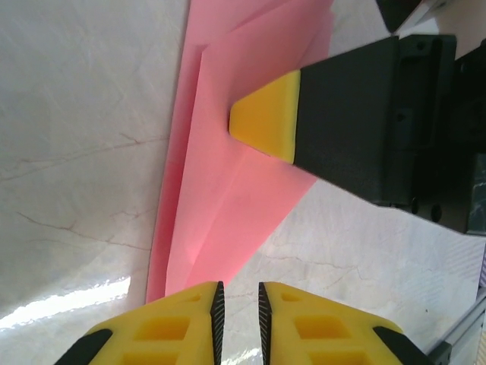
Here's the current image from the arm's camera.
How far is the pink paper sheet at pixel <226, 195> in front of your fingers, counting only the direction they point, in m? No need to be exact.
Close to 0.06 m.
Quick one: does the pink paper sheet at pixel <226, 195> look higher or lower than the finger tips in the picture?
In the picture, the pink paper sheet at pixel <226, 195> appears higher than the finger tips.
